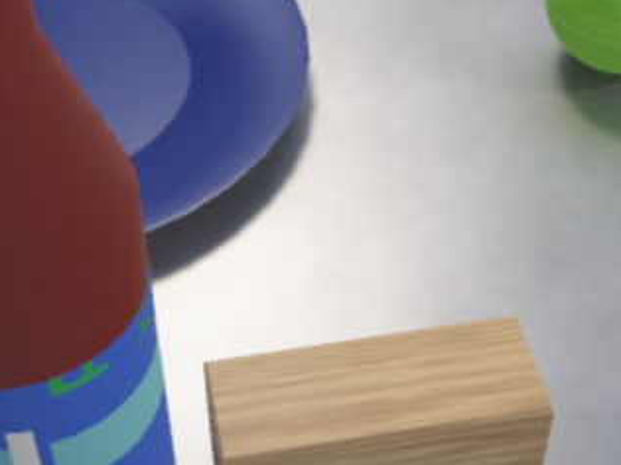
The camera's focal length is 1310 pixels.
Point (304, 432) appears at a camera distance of 332 millimetres.
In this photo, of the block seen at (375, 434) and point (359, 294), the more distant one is point (359, 294).
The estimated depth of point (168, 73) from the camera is 501 millimetres.
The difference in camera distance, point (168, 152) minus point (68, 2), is -71 millimetres.
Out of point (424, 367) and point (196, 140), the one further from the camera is point (196, 140).
